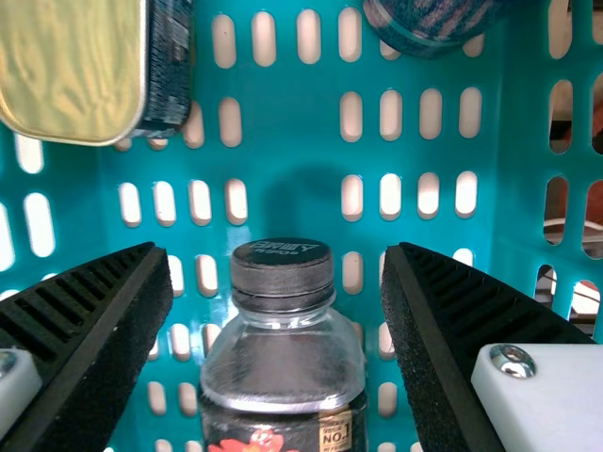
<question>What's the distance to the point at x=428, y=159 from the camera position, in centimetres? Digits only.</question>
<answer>17.0</answer>
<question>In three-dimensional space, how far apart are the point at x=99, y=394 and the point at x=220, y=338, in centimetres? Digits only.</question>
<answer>7.4</answer>
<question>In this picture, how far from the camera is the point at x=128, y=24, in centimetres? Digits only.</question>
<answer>11.6</answer>
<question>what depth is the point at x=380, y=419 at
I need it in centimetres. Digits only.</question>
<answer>19.9</answer>
